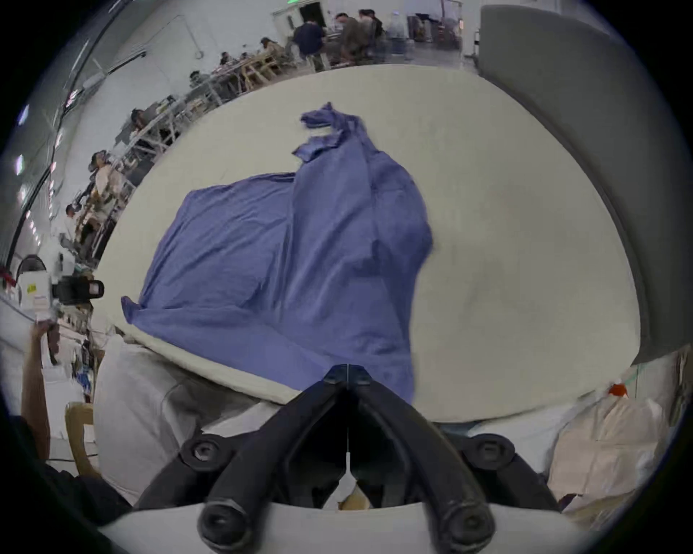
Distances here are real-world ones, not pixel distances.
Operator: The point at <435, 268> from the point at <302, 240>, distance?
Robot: 18.1 cm.
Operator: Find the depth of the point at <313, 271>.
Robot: 25.8 cm.
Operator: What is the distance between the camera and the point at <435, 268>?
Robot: 23.5 cm.
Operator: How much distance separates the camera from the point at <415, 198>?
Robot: 27.6 cm.
